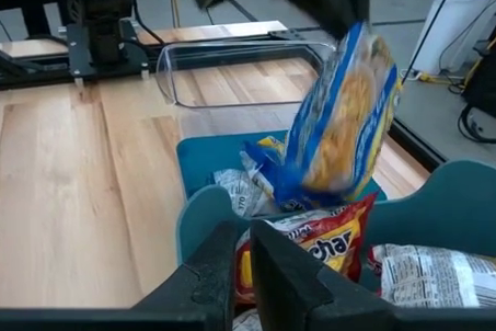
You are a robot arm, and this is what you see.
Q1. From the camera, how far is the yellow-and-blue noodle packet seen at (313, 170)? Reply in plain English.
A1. Maybe 11 inches.

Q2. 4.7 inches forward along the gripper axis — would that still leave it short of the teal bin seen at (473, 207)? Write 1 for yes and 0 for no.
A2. 1

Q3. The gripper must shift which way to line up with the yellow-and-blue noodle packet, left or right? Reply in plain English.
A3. Right.

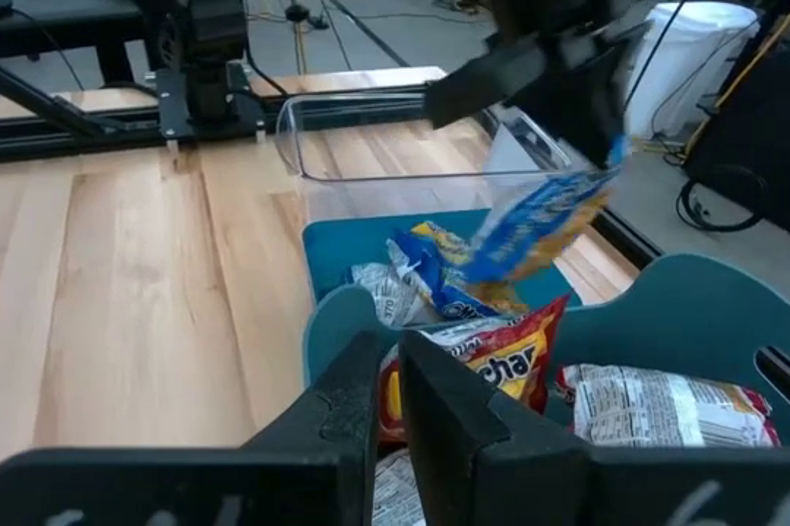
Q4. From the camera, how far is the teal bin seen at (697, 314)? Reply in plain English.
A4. Maybe 12 inches.

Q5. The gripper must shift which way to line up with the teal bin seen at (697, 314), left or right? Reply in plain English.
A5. Right.

